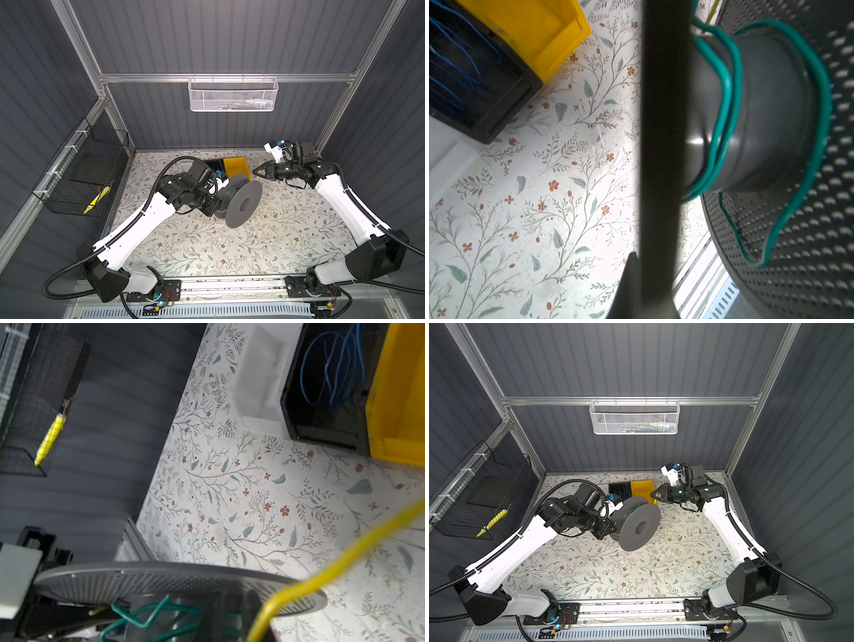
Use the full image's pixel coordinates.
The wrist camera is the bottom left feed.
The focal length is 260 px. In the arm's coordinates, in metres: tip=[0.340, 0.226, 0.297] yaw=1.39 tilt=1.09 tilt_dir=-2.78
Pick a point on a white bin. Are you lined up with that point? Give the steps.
White bin: pixel (262, 374)
Spot straight below the gripper: (418, 582)
Error right in the image: about -0.166 m
Error up in the image: about 0.331 m
Image right, in the arm's axes = (cos(yaw), sin(yaw)) = (cos(1.39), sin(1.39)) = (0.180, 0.984)
Image up, in the arm's axes = (-sin(yaw), cos(yaw)) = (-0.984, 0.180)
Move = error right * image right + error up * image up = -0.166 * (0.180, 0.984) + 0.331 * (-0.984, 0.180) = (-0.356, -0.104) m
Goal = tip + move = (0.340, 0.226) + (-0.356, -0.104) = (-0.016, 0.122) m
Distance to move = sqrt((-0.356)^2 + (-0.104)^2) = 0.371 m
Lined up (within 0.02 m)? 0.371 >= 0.02, so no
